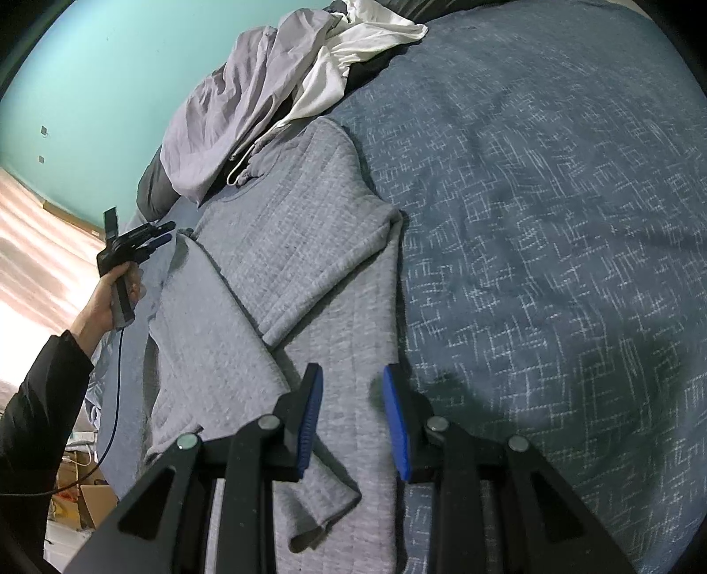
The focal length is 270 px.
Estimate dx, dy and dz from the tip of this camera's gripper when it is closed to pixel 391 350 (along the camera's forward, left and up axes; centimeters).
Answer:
(2.6, -2.1, 0.8)

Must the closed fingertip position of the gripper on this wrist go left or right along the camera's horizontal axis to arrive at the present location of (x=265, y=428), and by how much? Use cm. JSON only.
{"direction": "left", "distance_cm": 2.7}

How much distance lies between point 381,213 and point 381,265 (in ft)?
0.14

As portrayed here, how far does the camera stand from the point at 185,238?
0.46 metres

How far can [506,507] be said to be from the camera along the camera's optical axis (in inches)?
1.93

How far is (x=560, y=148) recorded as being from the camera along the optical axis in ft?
0.43

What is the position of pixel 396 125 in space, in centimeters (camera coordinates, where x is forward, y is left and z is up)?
(25.3, -4.8, 19.5)

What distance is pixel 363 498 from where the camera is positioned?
123mm

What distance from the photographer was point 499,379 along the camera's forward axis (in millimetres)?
119

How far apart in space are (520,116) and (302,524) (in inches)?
13.90

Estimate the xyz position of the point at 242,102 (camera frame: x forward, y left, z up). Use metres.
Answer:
(0.460, 0.253, 0.456)

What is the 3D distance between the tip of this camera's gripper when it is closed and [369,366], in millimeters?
30

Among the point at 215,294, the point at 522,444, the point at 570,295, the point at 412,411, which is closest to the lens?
the point at 522,444

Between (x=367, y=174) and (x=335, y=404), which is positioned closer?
(x=335, y=404)

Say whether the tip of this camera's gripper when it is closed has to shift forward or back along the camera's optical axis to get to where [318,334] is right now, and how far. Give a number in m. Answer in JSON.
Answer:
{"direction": "forward", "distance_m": 0.065}

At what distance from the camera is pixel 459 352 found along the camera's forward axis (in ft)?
0.46

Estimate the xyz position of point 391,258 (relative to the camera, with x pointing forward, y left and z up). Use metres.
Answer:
(0.182, -0.026, 0.029)

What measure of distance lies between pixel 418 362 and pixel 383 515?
9.2cm

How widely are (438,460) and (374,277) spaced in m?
0.13

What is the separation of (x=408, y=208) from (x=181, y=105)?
765 mm

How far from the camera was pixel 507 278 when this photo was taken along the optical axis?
135 mm

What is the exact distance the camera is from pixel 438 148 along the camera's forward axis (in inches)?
7.96

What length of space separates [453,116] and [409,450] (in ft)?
0.90

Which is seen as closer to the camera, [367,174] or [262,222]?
[367,174]

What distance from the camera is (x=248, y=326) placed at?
0.23 metres

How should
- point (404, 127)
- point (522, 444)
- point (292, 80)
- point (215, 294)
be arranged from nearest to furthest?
point (522, 444), point (404, 127), point (215, 294), point (292, 80)

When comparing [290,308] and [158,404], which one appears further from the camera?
[158,404]
